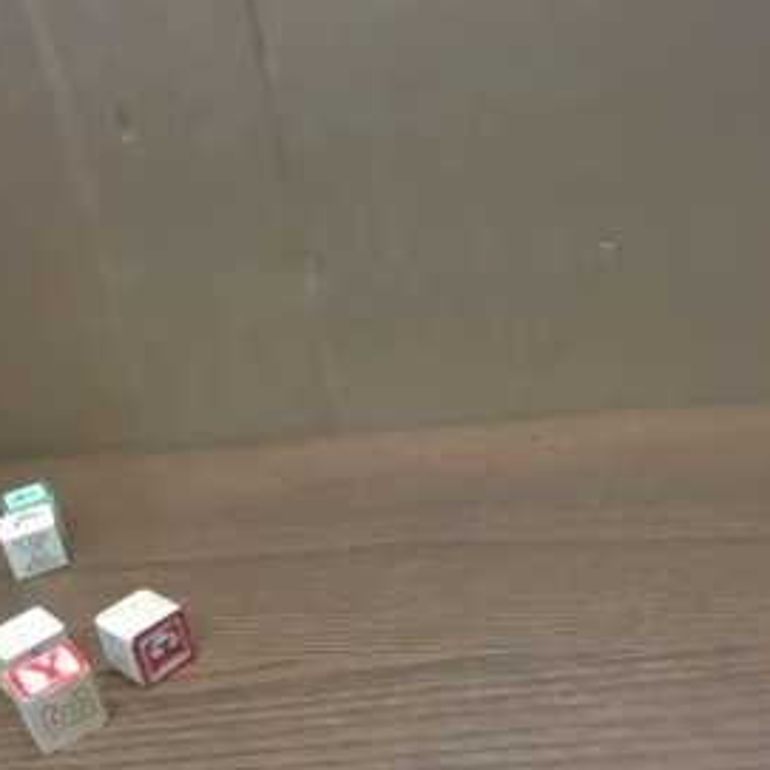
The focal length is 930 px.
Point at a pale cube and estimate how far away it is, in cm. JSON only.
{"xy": [146, 635], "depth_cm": 41.3}
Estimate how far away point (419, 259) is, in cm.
59.2
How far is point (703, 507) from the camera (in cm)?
48.7
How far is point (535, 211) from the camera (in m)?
0.57
